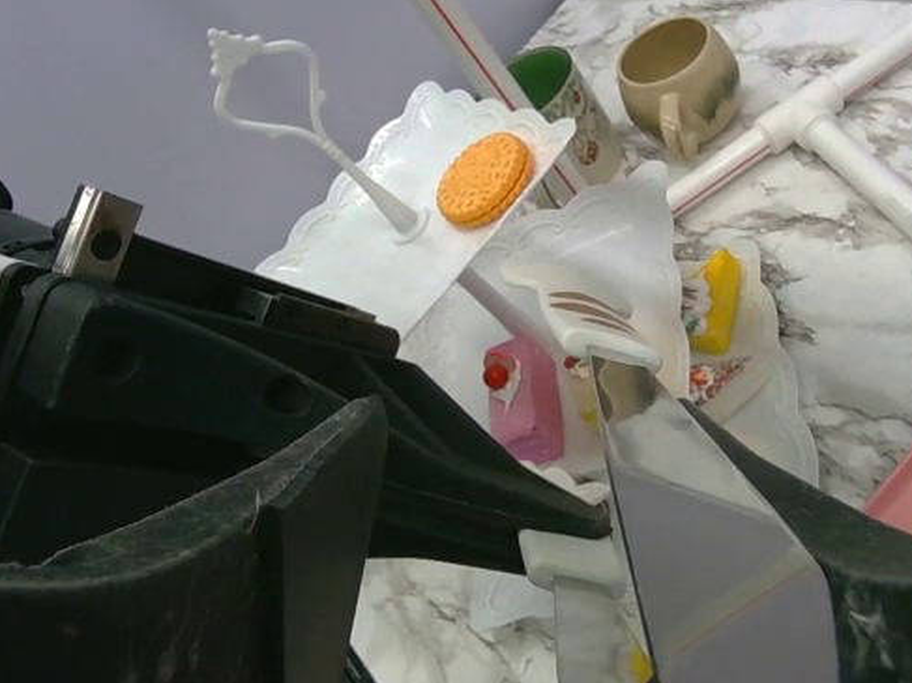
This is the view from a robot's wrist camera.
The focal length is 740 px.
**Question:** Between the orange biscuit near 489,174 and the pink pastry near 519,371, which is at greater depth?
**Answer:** The pink pastry

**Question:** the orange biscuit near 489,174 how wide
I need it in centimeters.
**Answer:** 4.6 centimeters

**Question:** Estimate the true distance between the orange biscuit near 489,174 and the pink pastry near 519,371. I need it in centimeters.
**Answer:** 11.3 centimeters

